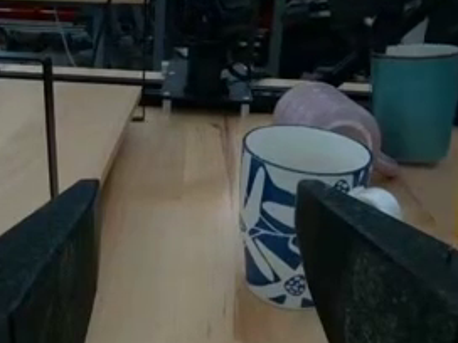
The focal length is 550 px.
How far does the pale blue-grey mug located at (418, 68) lie from the point of view of this shot? Reply in plain English.

The pale blue-grey mug located at (418, 68) sits about 58.2cm away.

The white blue-patterned mug located at (292, 153) — depth? Reply in plain English.

Looks like 36.0cm.

I need the length of the pale blue-grey mug located at (418, 68). Reply in plain English.

around 13.3cm

